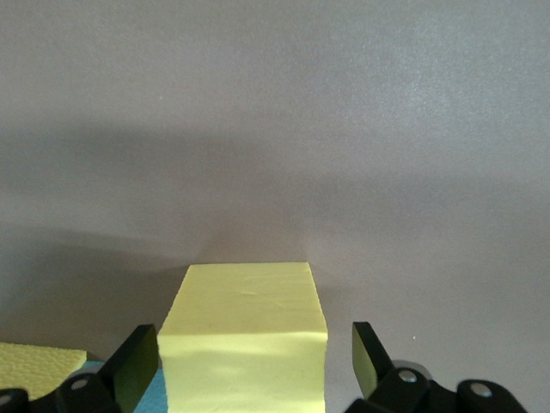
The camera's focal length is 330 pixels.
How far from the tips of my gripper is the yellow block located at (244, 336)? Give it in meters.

The fingertips are 0.048 meters from the yellow block located at (244, 336).

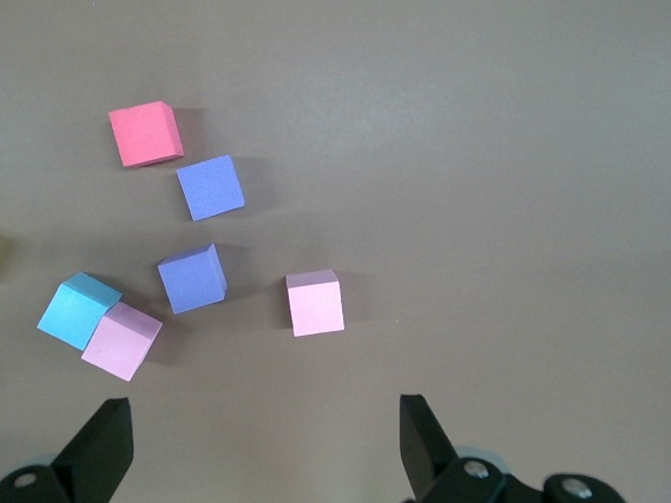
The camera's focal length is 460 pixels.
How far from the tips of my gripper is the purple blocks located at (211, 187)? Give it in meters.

The fingertips are 0.374 meters from the purple blocks located at (211, 187).

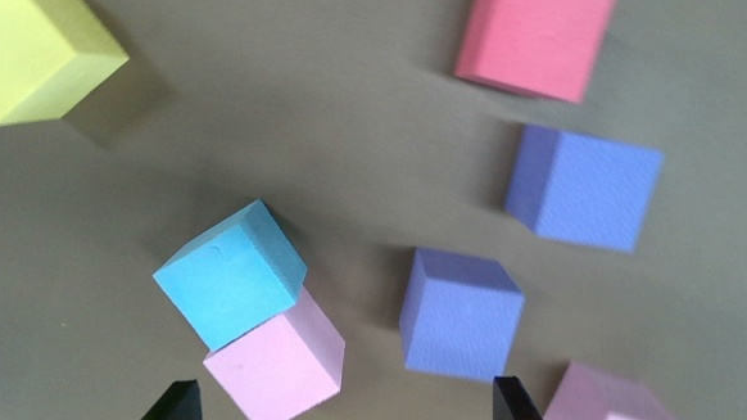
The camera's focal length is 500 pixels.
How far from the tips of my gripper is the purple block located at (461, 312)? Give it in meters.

The fingertips are 0.144 meters from the purple block located at (461, 312).

